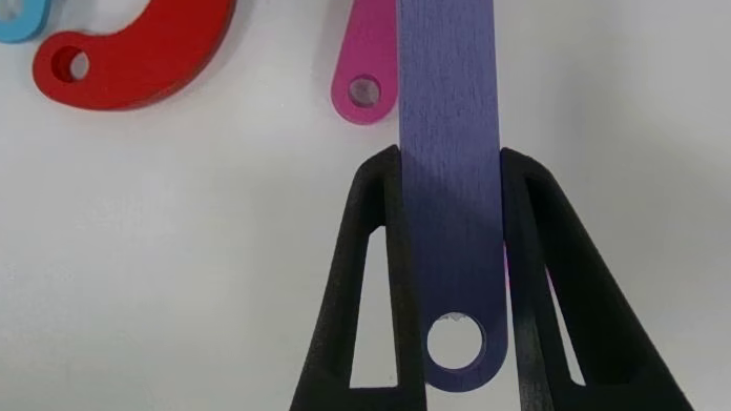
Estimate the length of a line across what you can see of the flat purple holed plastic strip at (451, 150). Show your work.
Actual span ≈ 1.7 cm
Endpoints: (400, 153), (500, 148)
Span in pixels = √((500 - 400)² + (153 - 148)²) = 100 px
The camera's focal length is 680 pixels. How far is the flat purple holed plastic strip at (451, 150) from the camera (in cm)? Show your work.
Depth = focal length × actual span / span in pixels = 680 × 1.7 / 100 = 11.6 cm
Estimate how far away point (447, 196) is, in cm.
11.7
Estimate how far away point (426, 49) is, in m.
0.119
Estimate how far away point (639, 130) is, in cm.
19.0
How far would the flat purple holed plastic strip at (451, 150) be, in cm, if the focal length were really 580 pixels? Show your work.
Depth = focal length × actual span / span in pixels = 580 × 1.7 / 100 = 9.9 cm
